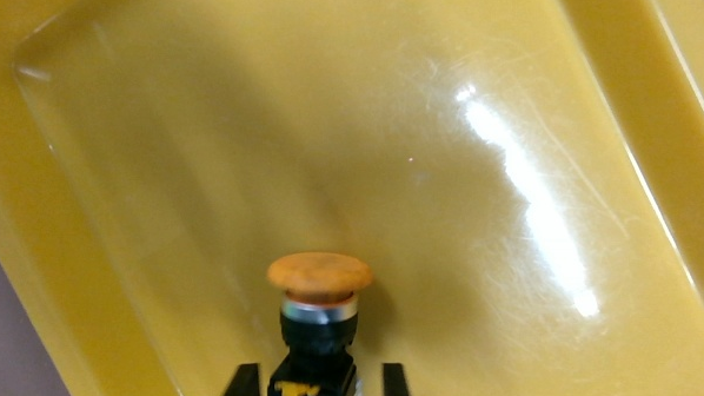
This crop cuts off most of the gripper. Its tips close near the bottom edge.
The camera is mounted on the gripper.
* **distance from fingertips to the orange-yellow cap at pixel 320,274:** 41 mm.
